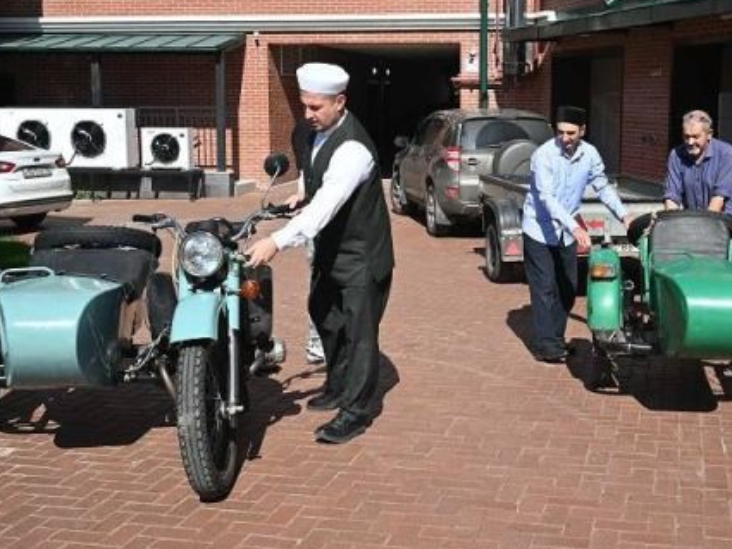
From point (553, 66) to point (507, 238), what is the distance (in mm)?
9989

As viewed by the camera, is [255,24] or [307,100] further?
[255,24]

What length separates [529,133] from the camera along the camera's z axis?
40.8 feet

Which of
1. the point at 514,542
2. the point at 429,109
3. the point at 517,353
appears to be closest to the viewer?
the point at 514,542

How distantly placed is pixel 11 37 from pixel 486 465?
1848 cm

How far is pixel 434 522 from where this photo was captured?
4257 mm

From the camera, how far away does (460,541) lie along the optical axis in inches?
160

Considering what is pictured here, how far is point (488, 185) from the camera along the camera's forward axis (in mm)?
10348

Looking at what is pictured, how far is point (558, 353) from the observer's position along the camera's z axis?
677 cm

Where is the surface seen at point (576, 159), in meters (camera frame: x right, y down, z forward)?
(1.37, -0.75, 6.61)

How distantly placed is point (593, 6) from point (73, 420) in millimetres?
13113

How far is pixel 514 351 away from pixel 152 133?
12591 millimetres

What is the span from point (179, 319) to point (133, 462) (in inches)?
38.4

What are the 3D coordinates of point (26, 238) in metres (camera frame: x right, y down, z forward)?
(-4.24, -0.46, 13.27)

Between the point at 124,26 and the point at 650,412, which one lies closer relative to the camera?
the point at 650,412

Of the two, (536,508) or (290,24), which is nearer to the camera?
(536,508)

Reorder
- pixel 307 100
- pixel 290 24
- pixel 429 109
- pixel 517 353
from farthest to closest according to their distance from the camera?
pixel 429 109 → pixel 290 24 → pixel 517 353 → pixel 307 100

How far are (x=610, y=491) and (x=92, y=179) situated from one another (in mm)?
15629

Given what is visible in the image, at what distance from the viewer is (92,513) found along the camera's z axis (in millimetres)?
4474

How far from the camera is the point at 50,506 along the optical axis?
180 inches

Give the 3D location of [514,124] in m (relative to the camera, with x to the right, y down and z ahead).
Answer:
(1.82, -1.84, 12.49)

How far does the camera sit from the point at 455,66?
1100 inches

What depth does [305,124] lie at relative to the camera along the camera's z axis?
17.8ft
